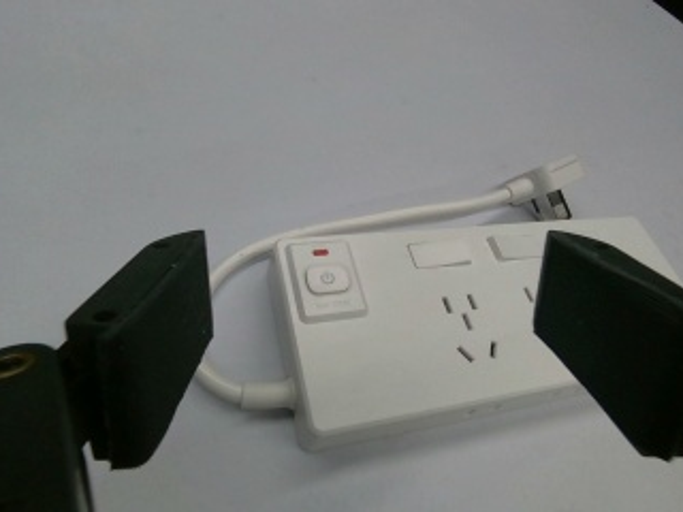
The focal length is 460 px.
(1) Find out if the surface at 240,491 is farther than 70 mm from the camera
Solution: Yes.
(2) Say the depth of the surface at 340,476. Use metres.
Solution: Roughly 0.179 m.
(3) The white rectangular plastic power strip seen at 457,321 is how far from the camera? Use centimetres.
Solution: Roughly 20.1 cm.
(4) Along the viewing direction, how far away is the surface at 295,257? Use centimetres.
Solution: Roughly 20.0 cm.
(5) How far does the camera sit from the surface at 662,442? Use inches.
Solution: Roughly 2.9 in.
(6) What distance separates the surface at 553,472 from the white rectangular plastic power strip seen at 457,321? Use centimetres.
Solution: Roughly 7.7 cm.
